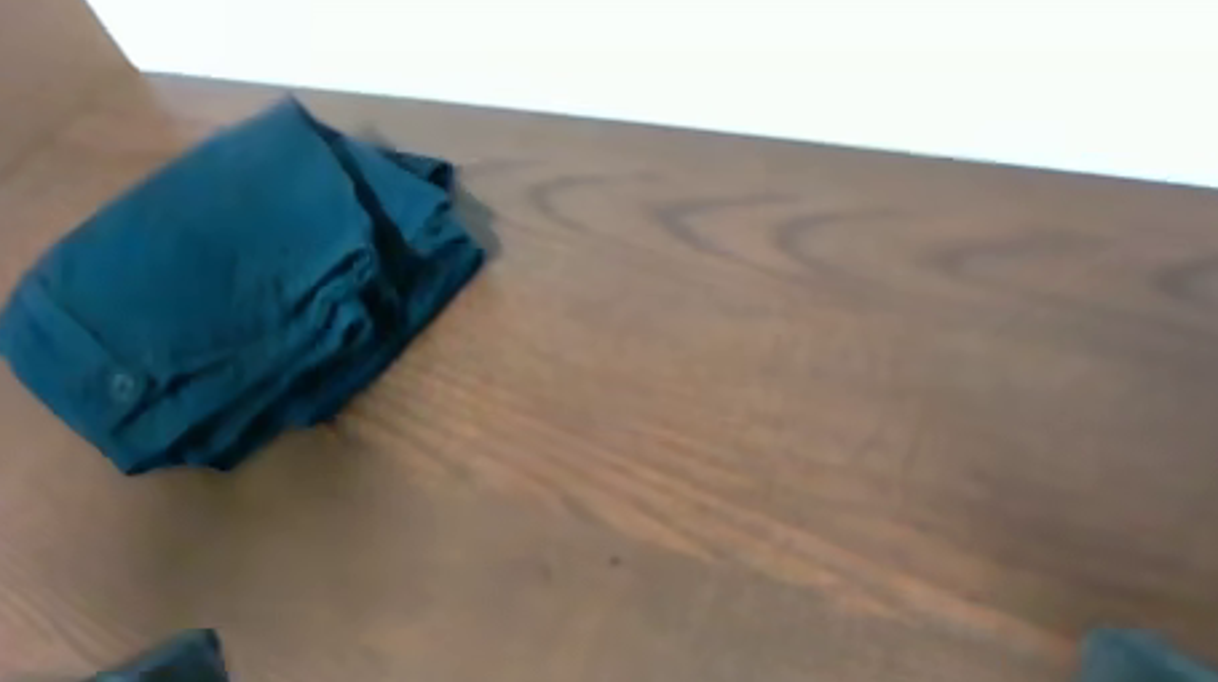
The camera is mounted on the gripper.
Grasp planning: width of the dark navy shorts?
A. 17 centimeters B. 66 centimeters C. 33 centimeters D. 9 centimeters
-> C
i need the depth for the dark navy shorts
A. 112 centimeters B. 57 centimeters C. 220 centimeters D. 29 centimeters
-> B
